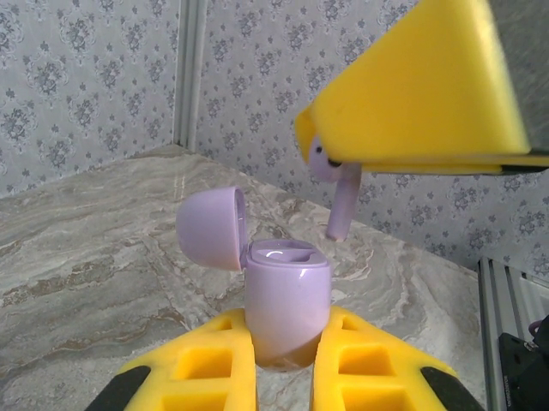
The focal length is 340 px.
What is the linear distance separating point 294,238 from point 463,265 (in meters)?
0.351

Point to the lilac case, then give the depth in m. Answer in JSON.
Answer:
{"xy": [287, 292], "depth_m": 0.069}

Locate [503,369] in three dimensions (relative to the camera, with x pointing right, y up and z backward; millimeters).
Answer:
(281, -200, -406)

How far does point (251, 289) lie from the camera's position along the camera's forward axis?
0.073m

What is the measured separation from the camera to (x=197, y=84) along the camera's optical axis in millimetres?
792

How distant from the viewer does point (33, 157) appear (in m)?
0.544

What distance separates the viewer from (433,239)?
660 mm

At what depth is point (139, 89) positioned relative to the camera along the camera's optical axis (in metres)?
0.690

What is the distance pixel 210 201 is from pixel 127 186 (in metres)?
0.582

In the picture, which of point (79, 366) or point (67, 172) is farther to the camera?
point (67, 172)

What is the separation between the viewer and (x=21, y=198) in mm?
509

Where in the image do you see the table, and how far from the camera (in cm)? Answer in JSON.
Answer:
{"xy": [87, 258], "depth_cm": 43.8}

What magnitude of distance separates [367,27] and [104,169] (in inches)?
21.40

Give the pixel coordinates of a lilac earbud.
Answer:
(336, 201)

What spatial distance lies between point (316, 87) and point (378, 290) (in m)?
0.402

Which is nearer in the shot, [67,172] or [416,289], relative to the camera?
[416,289]

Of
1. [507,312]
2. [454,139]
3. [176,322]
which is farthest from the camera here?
[507,312]

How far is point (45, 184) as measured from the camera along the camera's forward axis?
0.553 m

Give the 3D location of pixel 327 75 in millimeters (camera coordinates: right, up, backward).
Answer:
(105, 251, -646)

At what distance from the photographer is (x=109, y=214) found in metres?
0.524
